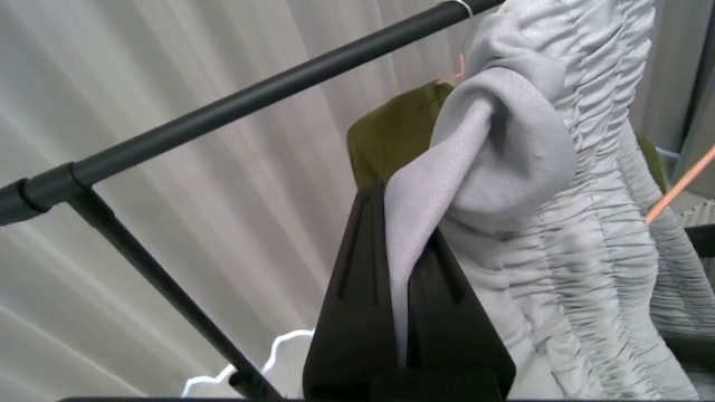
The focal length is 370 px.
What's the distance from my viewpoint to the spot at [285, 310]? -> ~140.5 centimeters
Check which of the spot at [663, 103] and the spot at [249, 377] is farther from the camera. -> the spot at [663, 103]
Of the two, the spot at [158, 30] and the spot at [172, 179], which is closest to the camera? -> the spot at [158, 30]
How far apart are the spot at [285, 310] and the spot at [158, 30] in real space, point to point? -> ~103.7 centimeters
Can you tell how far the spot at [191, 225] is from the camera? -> ~105.7 centimeters
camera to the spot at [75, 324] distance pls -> ~108.0 centimeters
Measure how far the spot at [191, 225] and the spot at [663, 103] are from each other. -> ~186.1 centimeters
